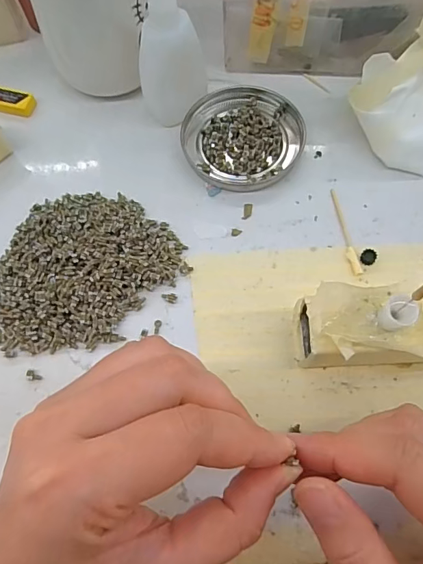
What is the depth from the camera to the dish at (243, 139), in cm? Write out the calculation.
Edge pixels: (179, 139), (305, 139)
Physical size parallel to the image plane ≈ 8.4 cm
Apparent size = 305 − 179 = 126 px
Focal length ≈ 440 px
Depth = focal length × physical size / apparent size = 440 × 8.4 / 126 = 29.3 cm
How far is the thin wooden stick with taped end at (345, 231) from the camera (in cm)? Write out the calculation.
Edge pixels: (330, 191), (360, 275)
Physical size parallel to the image plane ≈ 5.4 cm
Apparent size = √((360 − 330)² + (275 − 191)²) = 89 px
Depth = focal length × physical size / apparent size = 440 × 5.4 / 89 = 26.7 cm
